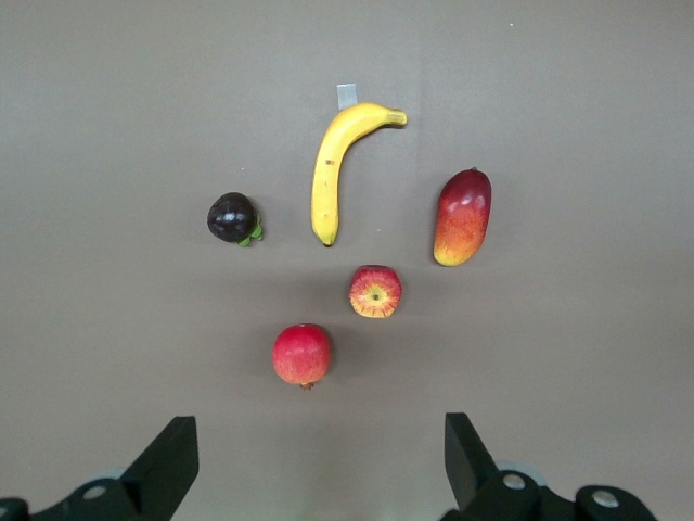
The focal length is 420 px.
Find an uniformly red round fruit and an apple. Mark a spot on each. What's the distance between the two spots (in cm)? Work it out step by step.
Uniformly red round fruit: at (301, 346), depth ≈ 52.9 cm
Apple: at (376, 288), depth ≈ 51.4 cm
Offset across the image ≈ 11.9 cm
Depth offset = 52.9 - 51.4 = 1.5 cm
Straight-line distance = √(offset across the image² + depth offset²) = √(11.9² + 1.5²) = 12.0 cm
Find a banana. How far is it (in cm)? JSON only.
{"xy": [358, 119], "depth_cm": 50.0}
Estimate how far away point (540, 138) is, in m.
0.528
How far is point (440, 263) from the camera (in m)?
0.562
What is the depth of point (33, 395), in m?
0.622
